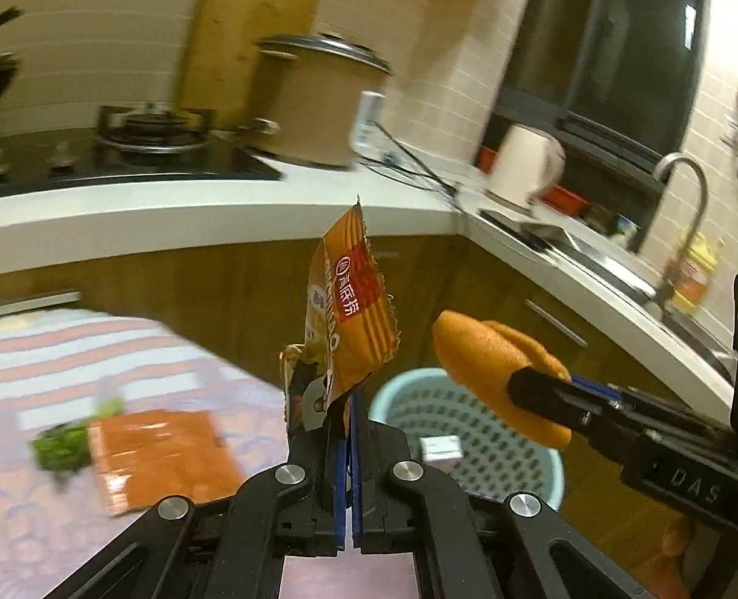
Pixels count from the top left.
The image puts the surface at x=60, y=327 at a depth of 26.9 cm.
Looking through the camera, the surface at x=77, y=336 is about 27.2 cm away.
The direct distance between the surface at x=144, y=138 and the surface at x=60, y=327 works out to 36.7 cm.
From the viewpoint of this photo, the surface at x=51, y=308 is 28.7 cm away.
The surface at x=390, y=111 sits 118.0 cm from the camera.
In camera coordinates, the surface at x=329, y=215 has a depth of 49.0 cm.
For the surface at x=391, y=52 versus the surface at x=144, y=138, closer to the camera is the surface at x=144, y=138.
